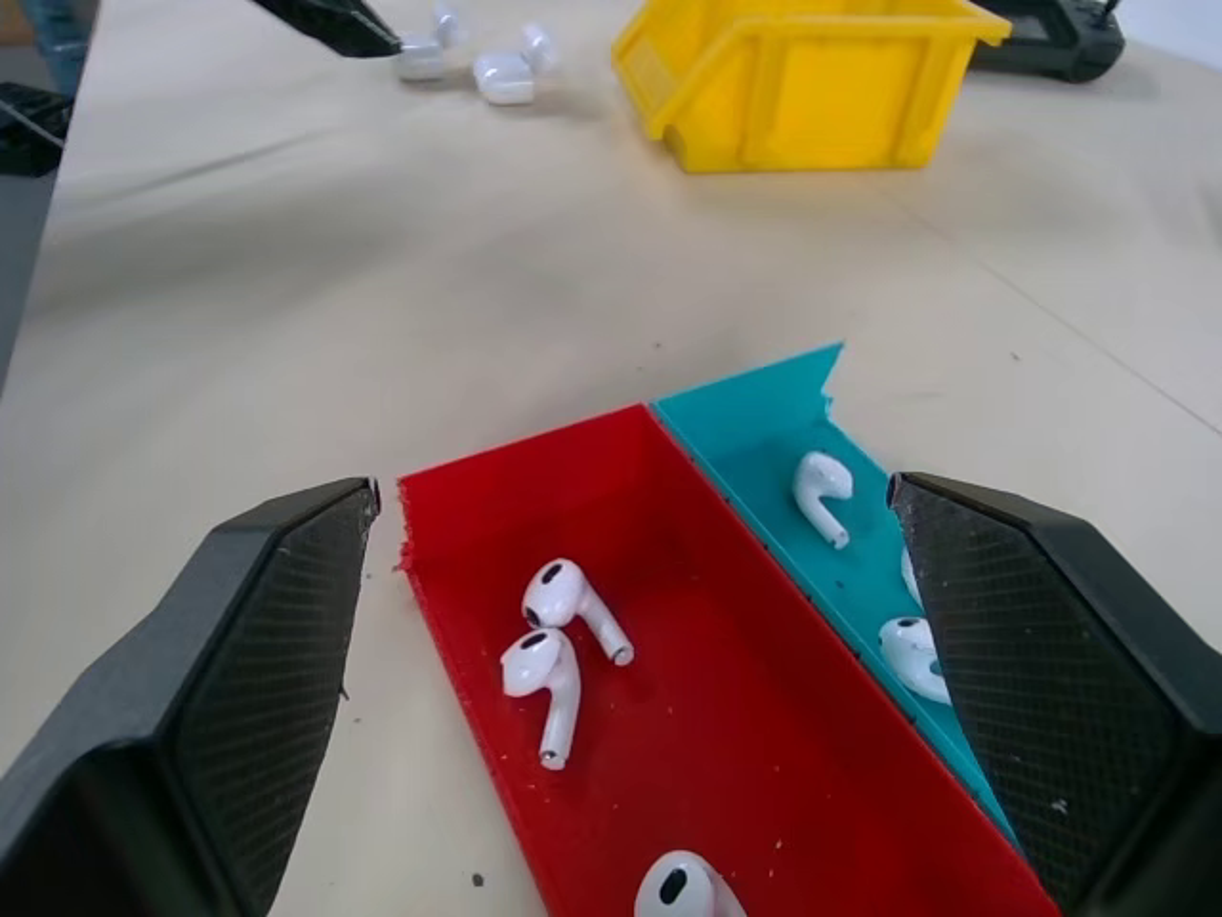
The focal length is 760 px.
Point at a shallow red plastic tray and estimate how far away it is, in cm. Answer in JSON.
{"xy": [745, 746], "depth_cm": 18.1}
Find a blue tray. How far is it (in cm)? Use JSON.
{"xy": [749, 425], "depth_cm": 24.7}
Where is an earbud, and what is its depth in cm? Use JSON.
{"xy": [558, 593], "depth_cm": 19.5}
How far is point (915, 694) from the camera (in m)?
0.19
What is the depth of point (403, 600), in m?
0.20
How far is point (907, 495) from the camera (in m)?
0.10
